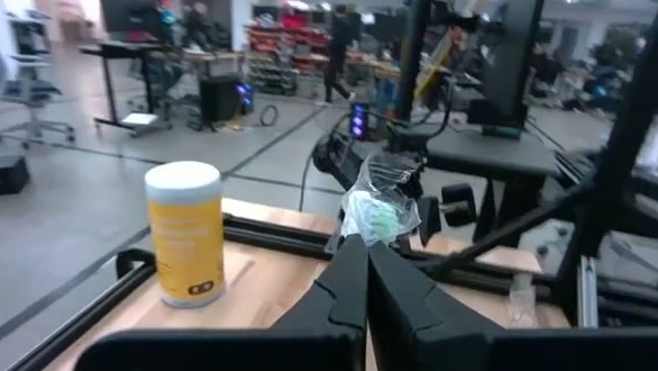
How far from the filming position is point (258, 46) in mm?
5401

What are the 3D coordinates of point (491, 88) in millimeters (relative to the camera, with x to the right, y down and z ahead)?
(483, -289, 1078)

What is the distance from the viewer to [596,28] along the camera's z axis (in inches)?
176.29

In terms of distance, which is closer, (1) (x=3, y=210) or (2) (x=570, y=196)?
(2) (x=570, y=196)

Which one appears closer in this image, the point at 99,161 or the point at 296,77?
the point at 99,161

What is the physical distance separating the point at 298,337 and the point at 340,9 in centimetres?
535.9

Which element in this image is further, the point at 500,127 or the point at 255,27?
the point at 255,27

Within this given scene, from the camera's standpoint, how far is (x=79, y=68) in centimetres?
463.4

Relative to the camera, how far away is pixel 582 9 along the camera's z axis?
4.425 m

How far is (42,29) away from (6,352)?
12.811ft

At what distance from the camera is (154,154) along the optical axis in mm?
3659

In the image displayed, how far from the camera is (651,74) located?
1.585 feet

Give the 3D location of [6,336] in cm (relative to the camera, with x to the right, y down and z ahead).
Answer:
(-139.9, 65.5, 156.1)

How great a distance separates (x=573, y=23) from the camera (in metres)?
4.515

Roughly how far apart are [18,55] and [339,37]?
11.806ft

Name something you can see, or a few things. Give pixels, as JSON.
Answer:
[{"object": "wrapped green-white toothbrush", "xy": [375, 218]}]

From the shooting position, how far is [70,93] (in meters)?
5.133

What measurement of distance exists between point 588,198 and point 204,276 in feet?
2.027
